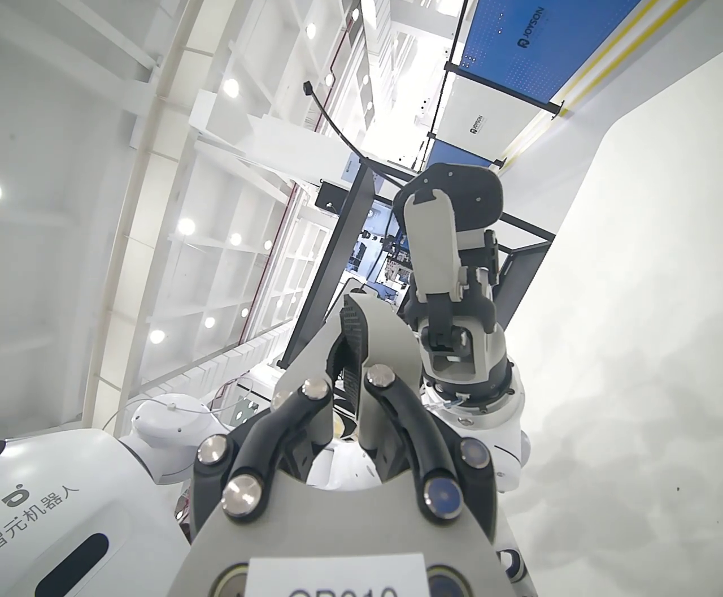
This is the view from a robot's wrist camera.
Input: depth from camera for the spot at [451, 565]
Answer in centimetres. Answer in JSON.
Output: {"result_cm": 5}
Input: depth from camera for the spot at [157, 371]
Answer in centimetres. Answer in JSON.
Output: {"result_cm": 326}
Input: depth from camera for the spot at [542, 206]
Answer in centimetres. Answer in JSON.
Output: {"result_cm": 185}
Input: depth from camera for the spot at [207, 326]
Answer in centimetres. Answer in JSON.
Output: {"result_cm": 389}
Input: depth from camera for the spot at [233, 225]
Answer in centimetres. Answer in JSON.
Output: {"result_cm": 354}
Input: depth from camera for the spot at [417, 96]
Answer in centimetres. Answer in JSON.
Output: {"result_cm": 394}
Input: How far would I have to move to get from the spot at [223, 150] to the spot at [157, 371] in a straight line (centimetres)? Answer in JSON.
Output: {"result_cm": 272}
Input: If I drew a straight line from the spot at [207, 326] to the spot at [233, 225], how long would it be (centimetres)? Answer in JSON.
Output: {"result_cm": 151}
